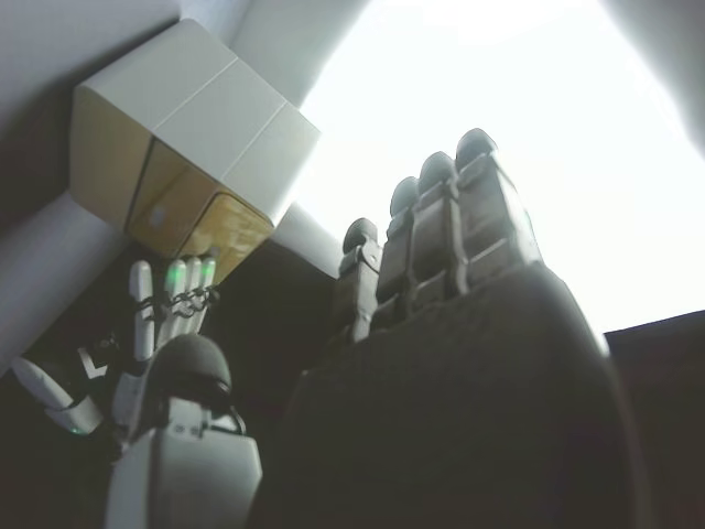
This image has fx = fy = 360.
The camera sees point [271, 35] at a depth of 44.0 cm.
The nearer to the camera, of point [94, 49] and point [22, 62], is point [22, 62].
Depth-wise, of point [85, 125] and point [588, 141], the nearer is point [85, 125].
